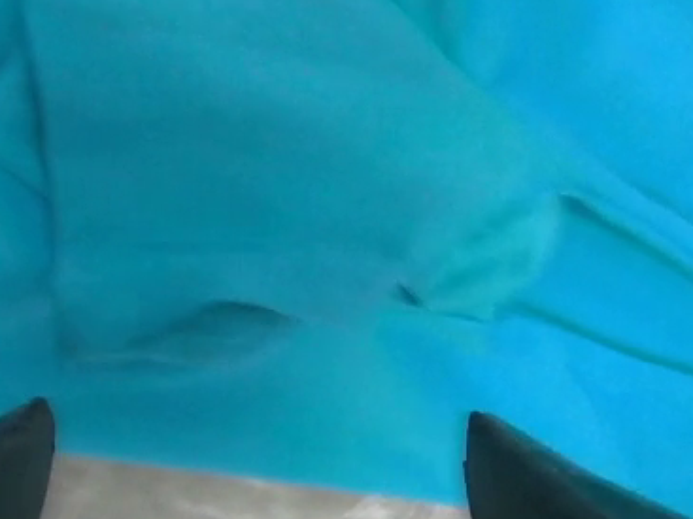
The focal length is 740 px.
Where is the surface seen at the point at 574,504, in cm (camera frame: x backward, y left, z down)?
(-9.4, -2.9, 3.1)

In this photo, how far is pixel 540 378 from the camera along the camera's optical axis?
0.982ft

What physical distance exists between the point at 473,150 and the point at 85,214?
0.11 m

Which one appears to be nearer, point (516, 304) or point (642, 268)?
point (516, 304)

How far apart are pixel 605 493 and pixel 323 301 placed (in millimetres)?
133

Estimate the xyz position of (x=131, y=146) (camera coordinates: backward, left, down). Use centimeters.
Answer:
(-19.1, 5.6, -2.9)

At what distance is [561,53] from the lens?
0.25 metres

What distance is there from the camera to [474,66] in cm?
23.0

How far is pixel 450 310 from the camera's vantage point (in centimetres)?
25.2

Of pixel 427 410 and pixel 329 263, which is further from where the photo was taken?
pixel 427 410

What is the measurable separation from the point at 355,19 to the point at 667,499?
299 mm

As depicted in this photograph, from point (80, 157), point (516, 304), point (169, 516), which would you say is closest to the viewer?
point (80, 157)

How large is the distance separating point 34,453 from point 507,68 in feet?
0.59

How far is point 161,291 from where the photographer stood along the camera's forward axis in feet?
0.68

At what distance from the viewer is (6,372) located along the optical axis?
20.2 cm

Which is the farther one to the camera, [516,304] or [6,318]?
[516,304]

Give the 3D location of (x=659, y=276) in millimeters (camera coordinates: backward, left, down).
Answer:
(-309, -126, 8)

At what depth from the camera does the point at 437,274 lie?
0.789 feet

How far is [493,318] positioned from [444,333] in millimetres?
20

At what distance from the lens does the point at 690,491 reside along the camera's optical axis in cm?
38.4

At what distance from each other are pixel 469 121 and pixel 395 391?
0.327 ft

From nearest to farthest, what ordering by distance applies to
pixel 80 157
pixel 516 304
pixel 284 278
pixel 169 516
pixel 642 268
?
pixel 80 157 → pixel 284 278 → pixel 169 516 → pixel 516 304 → pixel 642 268

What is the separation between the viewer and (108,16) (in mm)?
179
